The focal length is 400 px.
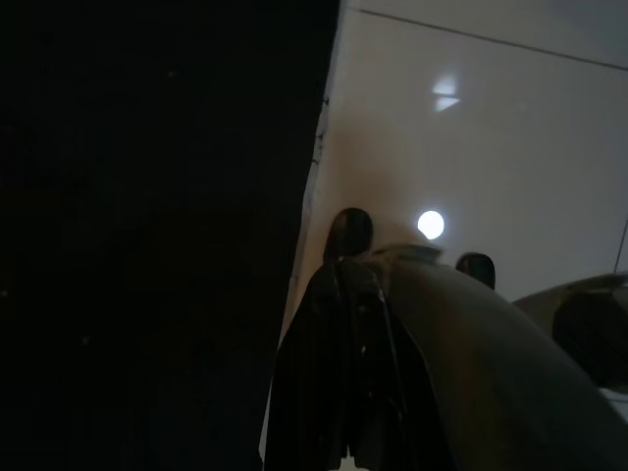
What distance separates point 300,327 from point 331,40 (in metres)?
0.593

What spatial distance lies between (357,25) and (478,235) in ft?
1.214

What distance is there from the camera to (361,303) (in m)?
0.080

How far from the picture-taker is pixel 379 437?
0.226 feet

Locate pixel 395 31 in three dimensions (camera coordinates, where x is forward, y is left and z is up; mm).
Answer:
(599, -118, 306)

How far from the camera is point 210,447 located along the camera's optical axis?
0.598 m

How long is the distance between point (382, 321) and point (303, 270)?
532 mm

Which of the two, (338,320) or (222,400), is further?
(222,400)

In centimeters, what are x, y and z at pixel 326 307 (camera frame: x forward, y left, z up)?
(8.0, -0.2, -1.4)

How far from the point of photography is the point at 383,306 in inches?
3.11

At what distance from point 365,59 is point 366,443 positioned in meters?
0.609

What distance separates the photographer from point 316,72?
58.9 cm

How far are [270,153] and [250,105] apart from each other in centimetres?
7.4

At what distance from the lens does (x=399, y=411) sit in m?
0.067

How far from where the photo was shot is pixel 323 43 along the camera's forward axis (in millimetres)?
587

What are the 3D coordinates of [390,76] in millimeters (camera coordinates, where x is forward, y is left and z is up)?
(602, -110, 241)

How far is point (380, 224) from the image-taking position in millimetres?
615

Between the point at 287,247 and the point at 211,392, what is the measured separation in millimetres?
241

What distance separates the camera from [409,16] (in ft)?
1.968

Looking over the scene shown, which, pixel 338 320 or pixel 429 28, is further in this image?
pixel 429 28
